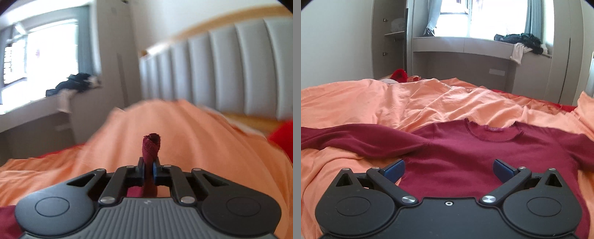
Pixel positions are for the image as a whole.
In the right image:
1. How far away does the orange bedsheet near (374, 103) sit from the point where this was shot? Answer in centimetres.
The z-distance from the camera to the orange bedsheet near (374, 103) is 57.9 centimetres.
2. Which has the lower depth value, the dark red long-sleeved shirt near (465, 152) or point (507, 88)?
Measured from the camera, the closer of the dark red long-sleeved shirt near (465, 152) and point (507, 88) is the dark red long-sleeved shirt near (465, 152).
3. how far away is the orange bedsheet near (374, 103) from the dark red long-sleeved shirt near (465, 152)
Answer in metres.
A straight line from the dark red long-sleeved shirt near (465, 152) to the orange bedsheet near (374, 103) would be 0.515 metres long.
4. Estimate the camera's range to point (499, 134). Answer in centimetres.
The range from the camera to point (499, 134) is 38.7 centimetres.
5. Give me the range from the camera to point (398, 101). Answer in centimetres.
Point (398, 101) is at a depth of 59.4 centimetres.
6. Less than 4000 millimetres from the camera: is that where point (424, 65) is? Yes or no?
Yes.
